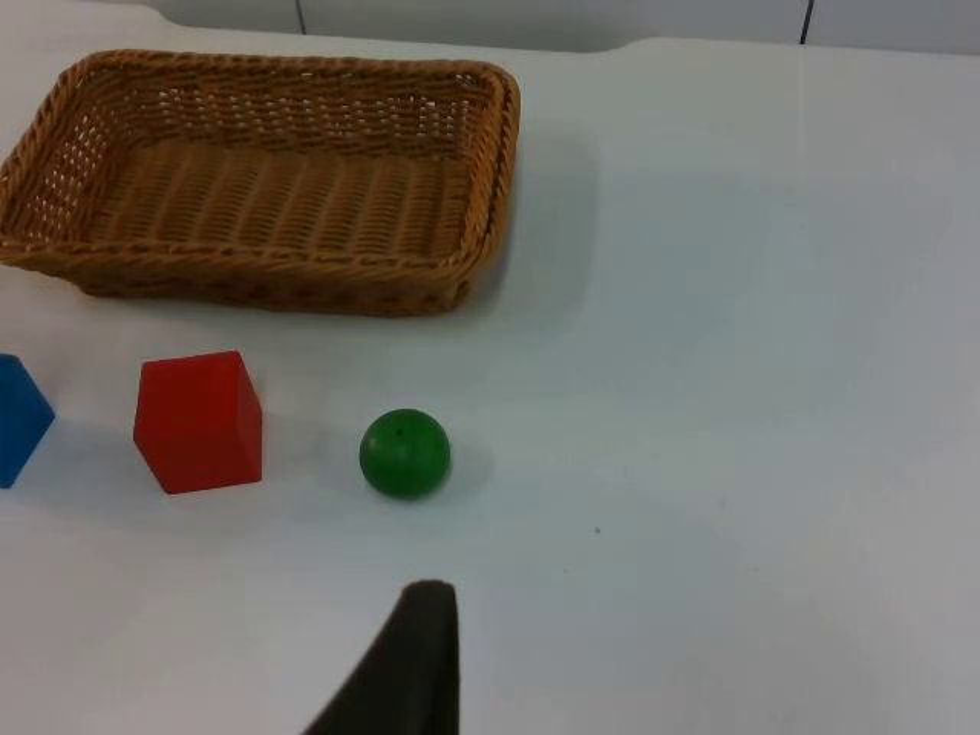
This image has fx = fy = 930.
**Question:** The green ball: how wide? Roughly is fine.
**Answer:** Just about 0.04m.

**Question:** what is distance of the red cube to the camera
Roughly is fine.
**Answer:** Close to 0.43m.

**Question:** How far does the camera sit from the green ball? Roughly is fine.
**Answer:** 0.44m from the camera.

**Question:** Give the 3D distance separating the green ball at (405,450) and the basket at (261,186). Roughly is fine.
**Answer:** Estimated: 0.26m.

